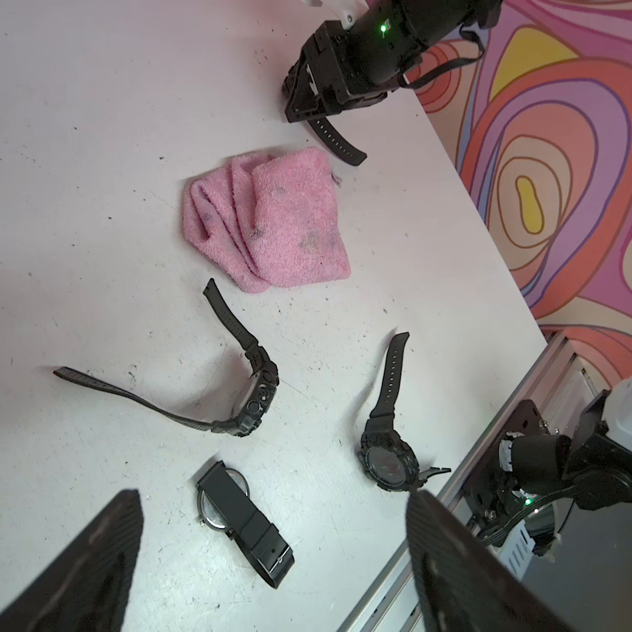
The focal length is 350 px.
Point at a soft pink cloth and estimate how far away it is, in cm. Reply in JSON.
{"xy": [260, 218], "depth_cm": 30.9}
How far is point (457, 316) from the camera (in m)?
0.47
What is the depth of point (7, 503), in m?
0.21
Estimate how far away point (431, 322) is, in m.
0.45
